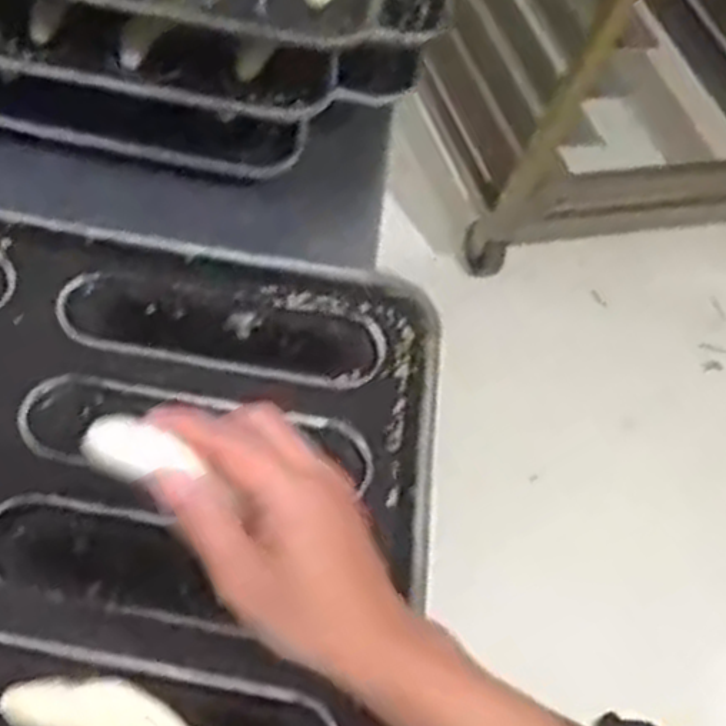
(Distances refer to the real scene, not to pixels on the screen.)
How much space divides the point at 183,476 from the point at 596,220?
1.95m

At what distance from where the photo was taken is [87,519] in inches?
23.81

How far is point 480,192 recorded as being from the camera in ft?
7.32

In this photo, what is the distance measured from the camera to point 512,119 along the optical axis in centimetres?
219.7

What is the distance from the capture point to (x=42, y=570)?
0.58 metres

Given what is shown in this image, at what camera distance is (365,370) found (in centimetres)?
72.4

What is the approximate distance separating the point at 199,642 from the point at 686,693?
1520 mm

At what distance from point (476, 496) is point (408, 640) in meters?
1.77

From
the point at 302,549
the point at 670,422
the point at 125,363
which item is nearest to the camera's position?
the point at 302,549

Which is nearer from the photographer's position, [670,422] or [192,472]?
[192,472]

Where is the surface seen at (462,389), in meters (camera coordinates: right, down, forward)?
(0.198, 0.058, 2.307)

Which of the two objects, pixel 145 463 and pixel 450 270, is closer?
pixel 145 463

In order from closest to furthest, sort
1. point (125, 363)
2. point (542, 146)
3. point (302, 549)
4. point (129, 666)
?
point (302, 549) < point (129, 666) < point (125, 363) < point (542, 146)

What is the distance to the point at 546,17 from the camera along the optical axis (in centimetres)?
210.9

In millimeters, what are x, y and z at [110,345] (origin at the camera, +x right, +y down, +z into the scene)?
(-165, -12, 687)

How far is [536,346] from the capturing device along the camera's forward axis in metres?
2.27

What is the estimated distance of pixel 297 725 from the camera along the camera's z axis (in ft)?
1.82

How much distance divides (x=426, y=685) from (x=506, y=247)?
181.4 centimetres

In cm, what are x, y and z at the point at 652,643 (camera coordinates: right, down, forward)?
(47.8, 47.7, 190.6)

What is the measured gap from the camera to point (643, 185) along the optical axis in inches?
94.48

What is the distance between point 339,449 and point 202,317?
13.4 centimetres

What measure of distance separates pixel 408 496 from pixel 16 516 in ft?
0.77

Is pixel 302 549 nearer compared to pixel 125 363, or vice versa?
pixel 302 549
